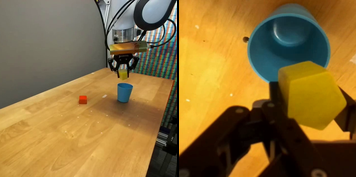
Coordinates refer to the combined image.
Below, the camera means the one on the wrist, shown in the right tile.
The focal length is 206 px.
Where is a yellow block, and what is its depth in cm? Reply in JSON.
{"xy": [313, 96], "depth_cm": 13.0}
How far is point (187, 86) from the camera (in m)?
0.352
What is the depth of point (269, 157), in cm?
11.3
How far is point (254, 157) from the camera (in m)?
0.436
